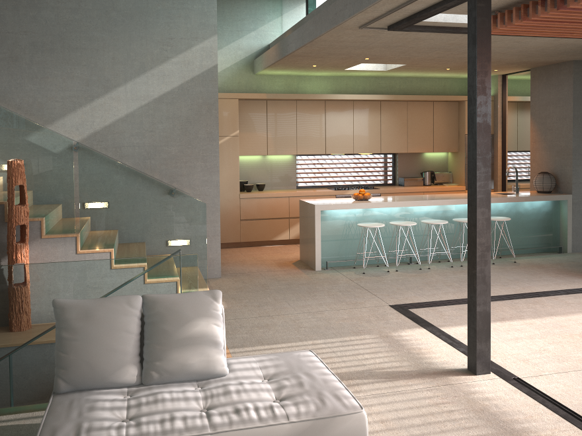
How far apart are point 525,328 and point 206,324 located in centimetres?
344

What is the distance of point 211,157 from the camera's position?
7.49m

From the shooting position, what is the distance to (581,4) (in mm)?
4216

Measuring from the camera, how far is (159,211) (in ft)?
20.0

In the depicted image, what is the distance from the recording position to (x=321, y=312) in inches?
240

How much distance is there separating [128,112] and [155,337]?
4.42m

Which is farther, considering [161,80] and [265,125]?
[265,125]

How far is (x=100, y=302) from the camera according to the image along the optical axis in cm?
337

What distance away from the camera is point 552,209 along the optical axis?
9070 millimetres

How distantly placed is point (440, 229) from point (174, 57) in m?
4.29

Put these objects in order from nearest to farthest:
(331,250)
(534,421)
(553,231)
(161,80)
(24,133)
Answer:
(534,421), (24,133), (161,80), (331,250), (553,231)

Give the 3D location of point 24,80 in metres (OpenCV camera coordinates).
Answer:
(-3.16, -1.62, 6.82)

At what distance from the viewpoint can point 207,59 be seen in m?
7.31

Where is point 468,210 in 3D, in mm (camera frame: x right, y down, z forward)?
(1338, -59, 4406)

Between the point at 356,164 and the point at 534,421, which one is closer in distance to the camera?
the point at 534,421

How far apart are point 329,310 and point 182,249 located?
166 cm

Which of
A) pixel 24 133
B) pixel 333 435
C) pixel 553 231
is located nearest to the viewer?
pixel 333 435

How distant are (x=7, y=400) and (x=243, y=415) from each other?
188 cm

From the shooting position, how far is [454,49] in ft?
24.8

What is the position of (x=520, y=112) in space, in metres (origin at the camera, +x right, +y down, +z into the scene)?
(4.44, -2.03, 11.12)

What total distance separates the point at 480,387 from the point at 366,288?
2864 millimetres

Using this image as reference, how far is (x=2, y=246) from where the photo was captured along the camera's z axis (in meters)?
5.69

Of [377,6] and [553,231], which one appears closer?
[377,6]
